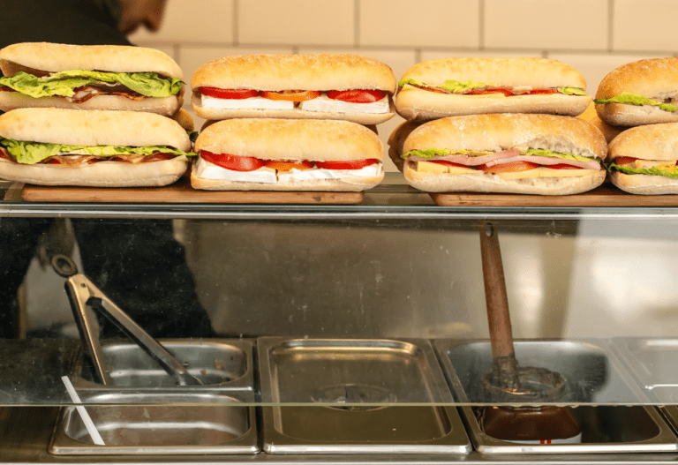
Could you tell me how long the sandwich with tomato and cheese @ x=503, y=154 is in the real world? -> 0.197 m
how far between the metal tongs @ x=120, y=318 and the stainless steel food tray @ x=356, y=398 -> 0.229 m
